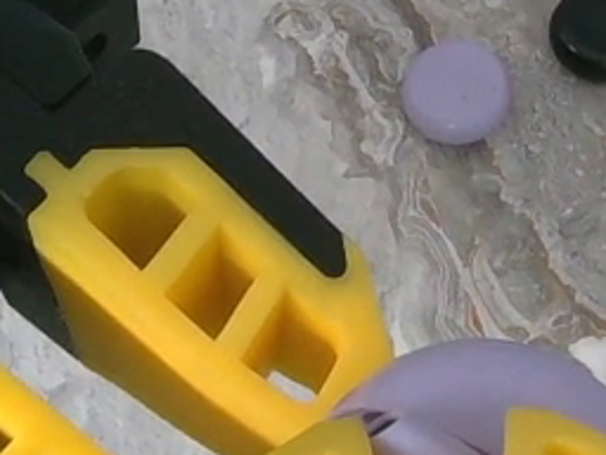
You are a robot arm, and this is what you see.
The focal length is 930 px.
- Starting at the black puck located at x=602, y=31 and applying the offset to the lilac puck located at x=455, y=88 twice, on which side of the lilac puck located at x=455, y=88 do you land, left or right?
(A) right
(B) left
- B
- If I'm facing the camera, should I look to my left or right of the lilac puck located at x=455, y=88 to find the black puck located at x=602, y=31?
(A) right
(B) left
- B
